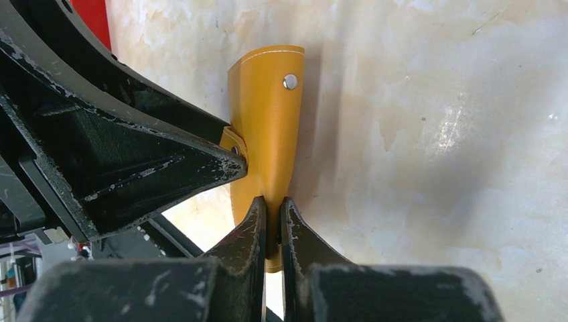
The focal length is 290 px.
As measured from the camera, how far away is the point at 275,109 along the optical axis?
128 mm

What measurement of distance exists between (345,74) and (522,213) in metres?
0.10

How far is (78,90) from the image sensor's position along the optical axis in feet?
0.35

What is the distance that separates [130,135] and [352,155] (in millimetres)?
107

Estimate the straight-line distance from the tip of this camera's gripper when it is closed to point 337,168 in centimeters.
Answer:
3.7

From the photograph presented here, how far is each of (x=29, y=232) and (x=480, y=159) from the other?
0.19 metres

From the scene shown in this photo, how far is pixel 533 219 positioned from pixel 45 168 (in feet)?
0.62

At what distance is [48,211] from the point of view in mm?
127

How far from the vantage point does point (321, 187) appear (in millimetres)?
163

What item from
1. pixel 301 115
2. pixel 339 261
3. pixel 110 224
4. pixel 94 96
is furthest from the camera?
pixel 301 115

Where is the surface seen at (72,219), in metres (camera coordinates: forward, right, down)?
(0.128, -0.095, 0.025)

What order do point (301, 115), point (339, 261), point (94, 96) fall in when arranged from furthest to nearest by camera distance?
point (301, 115), point (94, 96), point (339, 261)

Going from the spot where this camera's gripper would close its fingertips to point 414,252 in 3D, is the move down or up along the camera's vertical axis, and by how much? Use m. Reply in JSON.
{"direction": "down", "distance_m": 0.021}

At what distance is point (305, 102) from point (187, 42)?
0.13 m

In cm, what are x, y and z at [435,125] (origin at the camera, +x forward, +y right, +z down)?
(12.3, 6.4, -1.6)

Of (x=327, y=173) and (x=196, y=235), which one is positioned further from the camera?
(x=196, y=235)

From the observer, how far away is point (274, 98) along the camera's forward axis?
0.13 m

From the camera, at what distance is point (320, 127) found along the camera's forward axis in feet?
0.52

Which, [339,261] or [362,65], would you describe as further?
[362,65]

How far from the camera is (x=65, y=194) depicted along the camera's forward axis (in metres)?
0.12

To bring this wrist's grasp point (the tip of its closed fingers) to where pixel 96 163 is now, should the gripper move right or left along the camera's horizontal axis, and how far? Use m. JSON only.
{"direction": "left", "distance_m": 0.082}

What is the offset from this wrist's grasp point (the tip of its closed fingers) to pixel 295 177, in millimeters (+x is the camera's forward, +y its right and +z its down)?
(25, 10, -12)

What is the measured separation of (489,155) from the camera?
11.2 centimetres

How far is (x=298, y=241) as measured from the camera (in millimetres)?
88

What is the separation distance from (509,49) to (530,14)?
12mm

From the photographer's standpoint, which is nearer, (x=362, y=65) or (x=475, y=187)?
(x=475, y=187)

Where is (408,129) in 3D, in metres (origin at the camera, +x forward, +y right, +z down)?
(0.130, 0.056, -0.015)
